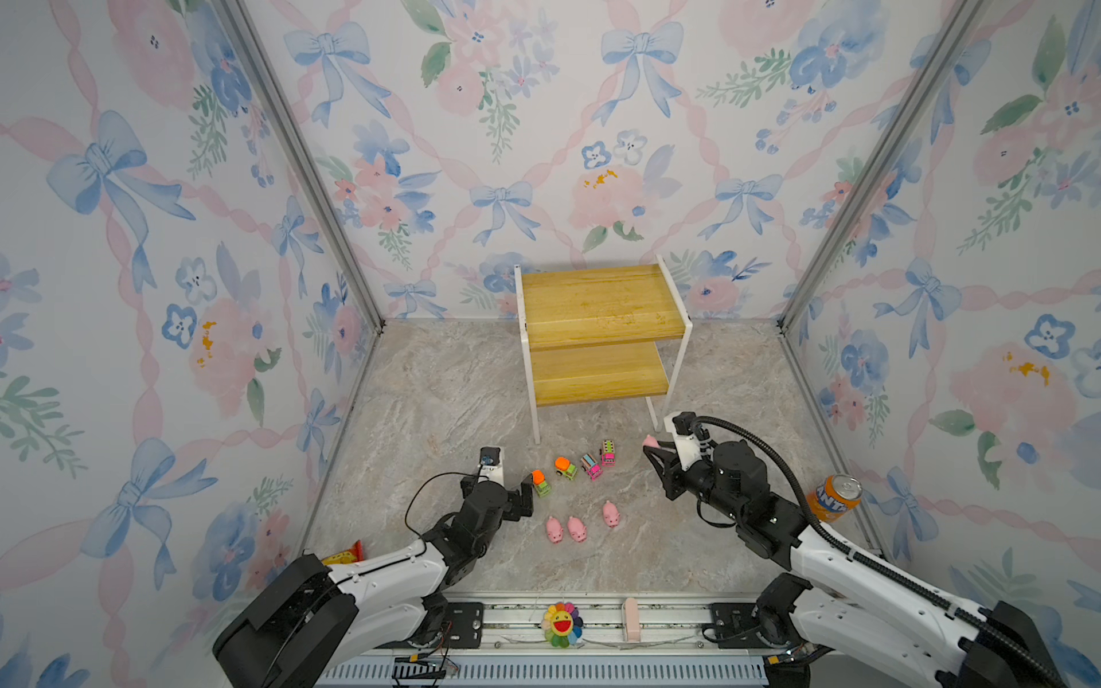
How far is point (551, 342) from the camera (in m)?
0.738
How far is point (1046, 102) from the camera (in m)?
0.598
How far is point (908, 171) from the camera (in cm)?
83.6
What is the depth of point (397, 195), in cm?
96.4
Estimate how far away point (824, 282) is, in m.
1.098
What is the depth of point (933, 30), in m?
0.734
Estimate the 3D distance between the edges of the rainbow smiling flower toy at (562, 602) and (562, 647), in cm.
6.8
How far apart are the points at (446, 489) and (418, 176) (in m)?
0.684
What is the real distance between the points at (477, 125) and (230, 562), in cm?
90.7
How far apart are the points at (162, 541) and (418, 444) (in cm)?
46.2
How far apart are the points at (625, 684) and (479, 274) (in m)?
0.943
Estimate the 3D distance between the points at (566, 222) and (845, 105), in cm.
58.9
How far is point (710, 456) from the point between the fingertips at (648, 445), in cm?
11.3
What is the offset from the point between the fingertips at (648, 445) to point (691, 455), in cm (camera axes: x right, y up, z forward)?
4.8, 0.3, -10.3
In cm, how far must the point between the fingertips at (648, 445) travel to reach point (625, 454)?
17.4
